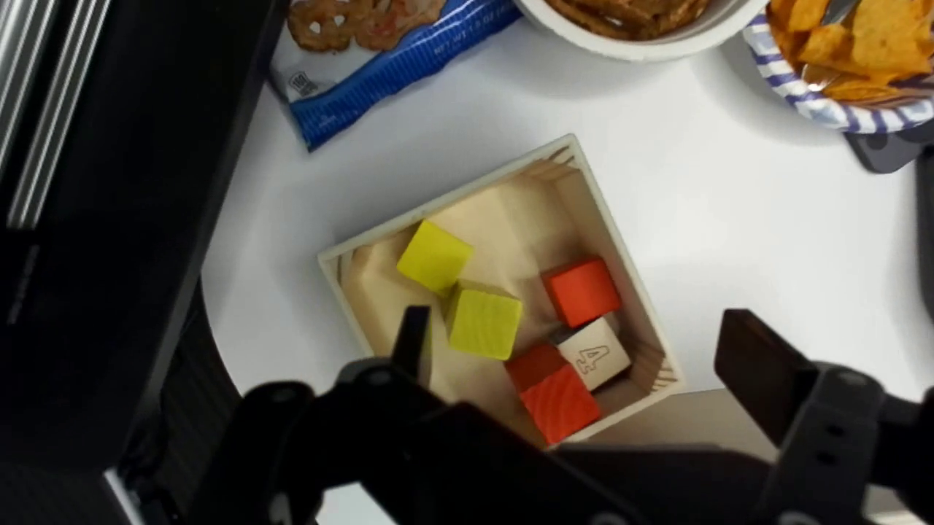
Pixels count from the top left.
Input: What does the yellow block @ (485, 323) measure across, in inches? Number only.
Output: 1.3
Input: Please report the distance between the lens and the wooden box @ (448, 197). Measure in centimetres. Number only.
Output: 24.7
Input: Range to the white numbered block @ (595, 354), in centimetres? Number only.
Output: 27.8
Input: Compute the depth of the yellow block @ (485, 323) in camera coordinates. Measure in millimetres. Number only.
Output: 245
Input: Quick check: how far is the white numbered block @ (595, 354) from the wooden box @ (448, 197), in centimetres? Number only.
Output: 11.3
